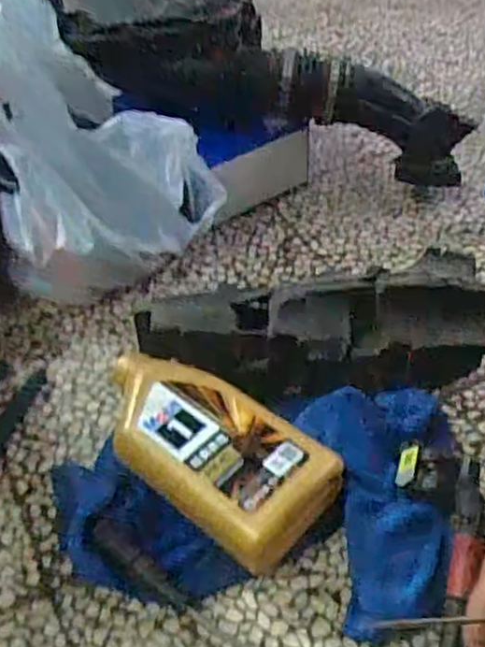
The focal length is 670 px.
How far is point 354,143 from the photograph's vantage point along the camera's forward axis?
0.957 meters

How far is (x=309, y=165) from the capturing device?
91.8 centimetres

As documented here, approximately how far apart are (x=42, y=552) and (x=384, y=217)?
1.790 feet

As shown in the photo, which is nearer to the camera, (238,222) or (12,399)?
(12,399)

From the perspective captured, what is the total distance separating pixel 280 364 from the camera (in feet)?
2.032

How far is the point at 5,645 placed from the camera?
1.622 ft

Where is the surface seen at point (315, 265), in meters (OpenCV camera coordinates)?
(0.085, -0.065, 0.780)

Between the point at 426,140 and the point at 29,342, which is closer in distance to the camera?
the point at 29,342

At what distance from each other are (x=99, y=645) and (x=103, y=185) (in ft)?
1.393

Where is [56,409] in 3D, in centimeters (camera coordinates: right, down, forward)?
(-17.7, 8.3, 65.7)

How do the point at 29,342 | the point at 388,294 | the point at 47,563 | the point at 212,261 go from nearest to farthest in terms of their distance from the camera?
the point at 47,563 < the point at 388,294 < the point at 29,342 < the point at 212,261

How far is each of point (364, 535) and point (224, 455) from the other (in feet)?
0.423

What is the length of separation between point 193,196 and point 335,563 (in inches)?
17.06

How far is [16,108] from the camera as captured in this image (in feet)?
2.272

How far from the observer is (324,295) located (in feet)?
2.025

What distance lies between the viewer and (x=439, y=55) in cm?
113.0

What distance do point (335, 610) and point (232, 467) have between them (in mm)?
135

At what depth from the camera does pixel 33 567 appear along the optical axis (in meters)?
0.542

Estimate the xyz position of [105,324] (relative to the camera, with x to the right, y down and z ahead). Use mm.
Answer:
(-144, 3, 733)

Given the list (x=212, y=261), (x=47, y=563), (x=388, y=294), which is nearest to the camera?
(x=47, y=563)

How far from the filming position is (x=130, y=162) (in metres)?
0.685

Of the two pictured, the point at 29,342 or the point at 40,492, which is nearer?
the point at 40,492

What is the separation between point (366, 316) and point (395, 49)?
0.716 meters
